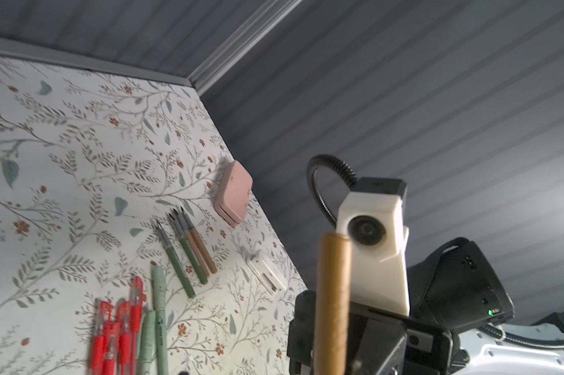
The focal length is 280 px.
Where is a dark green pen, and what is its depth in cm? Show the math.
Position in the image: (161, 232)
Edges: (155, 219), (192, 297)
Size in the image = √((192 - 155)² + (297 - 219)²) = 86 px
Physical size ≈ 12.3 cm
Depth = focal length · physical size / size in the image = 280 · 12.3 / 86 = 40.0 cm
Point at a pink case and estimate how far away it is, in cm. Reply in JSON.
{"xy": [235, 182], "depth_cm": 61.9}
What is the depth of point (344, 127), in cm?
67.6
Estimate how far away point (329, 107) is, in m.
0.672
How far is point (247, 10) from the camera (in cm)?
61.7
